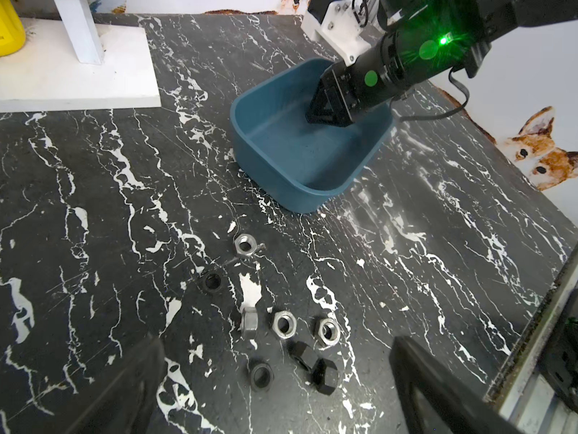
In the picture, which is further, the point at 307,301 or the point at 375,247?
the point at 375,247

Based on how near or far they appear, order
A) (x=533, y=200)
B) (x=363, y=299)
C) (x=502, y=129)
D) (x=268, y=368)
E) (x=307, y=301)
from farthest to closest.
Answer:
(x=502, y=129) > (x=533, y=200) > (x=363, y=299) > (x=307, y=301) > (x=268, y=368)

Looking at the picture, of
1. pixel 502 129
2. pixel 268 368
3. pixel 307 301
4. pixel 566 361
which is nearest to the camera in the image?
pixel 268 368

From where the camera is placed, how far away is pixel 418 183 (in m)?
0.417

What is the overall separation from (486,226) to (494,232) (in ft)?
0.054

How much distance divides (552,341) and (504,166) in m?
0.330

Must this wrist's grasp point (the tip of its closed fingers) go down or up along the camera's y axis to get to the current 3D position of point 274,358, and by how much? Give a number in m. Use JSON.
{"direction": "down", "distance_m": 0.078}

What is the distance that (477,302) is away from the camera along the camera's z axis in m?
0.341

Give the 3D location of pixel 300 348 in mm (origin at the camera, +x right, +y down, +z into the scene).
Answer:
(10, 114, 228)

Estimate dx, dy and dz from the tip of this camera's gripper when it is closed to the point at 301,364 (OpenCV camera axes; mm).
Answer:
(16, 82, 137)

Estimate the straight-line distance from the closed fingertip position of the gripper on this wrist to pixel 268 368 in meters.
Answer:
0.146

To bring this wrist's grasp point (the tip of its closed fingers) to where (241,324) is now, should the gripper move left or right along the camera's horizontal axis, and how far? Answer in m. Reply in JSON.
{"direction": "left", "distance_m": 0.042}

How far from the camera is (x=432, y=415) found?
0.265 feet

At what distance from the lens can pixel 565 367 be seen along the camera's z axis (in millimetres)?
320

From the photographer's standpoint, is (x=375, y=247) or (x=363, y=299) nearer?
(x=363, y=299)

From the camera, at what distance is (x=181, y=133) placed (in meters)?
0.315

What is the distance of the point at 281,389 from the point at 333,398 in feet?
0.170

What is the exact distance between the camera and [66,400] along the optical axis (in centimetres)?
17.6

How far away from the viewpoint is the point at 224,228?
0.275 meters

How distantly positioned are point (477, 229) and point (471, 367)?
0.207 metres

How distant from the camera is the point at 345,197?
352mm

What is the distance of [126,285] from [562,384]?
50.4 centimetres

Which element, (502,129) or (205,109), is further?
(502,129)

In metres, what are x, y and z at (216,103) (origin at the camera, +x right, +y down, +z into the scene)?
(-0.110, -0.159, 0.357)

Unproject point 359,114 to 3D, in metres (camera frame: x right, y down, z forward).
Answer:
(0.088, -0.121, 0.307)

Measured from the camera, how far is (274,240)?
287mm

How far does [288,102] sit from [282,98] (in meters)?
0.020
